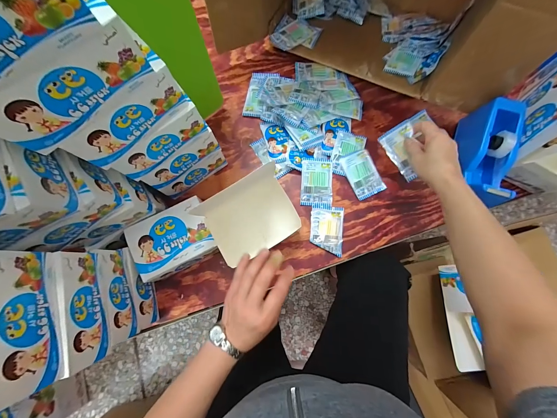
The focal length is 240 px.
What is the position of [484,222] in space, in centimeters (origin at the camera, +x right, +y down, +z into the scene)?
(26.2, 1.8, 30.9)

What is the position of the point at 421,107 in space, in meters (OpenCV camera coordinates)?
(0.332, -0.236, 0.564)

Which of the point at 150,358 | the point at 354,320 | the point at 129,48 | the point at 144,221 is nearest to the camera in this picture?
the point at 129,48

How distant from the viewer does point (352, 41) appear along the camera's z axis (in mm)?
589

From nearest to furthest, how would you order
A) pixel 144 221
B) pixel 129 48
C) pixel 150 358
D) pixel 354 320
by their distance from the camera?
pixel 129 48
pixel 144 221
pixel 354 320
pixel 150 358

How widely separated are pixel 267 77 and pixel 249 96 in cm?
5.7

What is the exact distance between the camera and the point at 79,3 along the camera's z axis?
0.551 ft

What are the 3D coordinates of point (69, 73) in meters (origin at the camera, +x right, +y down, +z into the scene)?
(-0.174, -0.113, 0.202)

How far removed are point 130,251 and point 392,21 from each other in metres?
0.785

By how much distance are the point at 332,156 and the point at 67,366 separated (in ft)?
1.719

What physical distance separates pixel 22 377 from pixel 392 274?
50.2 centimetres

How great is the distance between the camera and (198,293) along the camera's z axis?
1.557 feet

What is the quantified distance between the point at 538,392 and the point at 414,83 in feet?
1.828

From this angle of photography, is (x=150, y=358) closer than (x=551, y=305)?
No

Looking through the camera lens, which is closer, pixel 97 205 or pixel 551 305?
pixel 551 305

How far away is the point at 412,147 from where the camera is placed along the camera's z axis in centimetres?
42.6

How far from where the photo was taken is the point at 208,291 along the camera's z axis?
0.481 metres

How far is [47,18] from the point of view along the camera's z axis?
6.33 inches

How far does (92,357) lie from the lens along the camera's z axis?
296 mm

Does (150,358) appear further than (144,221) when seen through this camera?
Yes

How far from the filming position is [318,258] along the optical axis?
488 mm

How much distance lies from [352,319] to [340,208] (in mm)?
222

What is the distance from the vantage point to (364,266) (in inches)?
18.81
